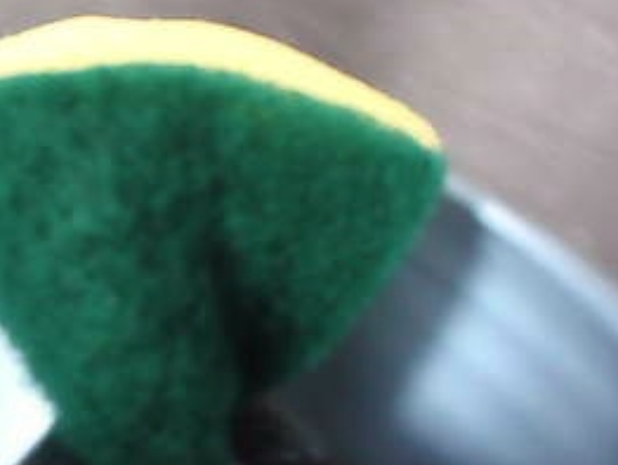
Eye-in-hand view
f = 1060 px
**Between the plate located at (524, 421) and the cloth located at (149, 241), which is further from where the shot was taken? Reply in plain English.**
The plate.

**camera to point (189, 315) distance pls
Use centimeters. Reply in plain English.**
9.8 cm from the camera.

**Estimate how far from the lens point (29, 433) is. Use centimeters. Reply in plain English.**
About 25.2 cm from the camera.

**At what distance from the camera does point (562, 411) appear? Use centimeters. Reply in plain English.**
It's roughly 27.9 cm from the lens.

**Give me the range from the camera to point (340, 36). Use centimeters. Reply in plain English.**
It's 36.5 cm away.

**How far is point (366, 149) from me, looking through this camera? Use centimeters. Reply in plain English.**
Depth: 10.4 cm.

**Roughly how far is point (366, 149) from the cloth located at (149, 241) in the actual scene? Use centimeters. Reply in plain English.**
About 2.4 cm apart.

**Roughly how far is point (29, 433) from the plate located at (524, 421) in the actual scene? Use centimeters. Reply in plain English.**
~12.1 cm

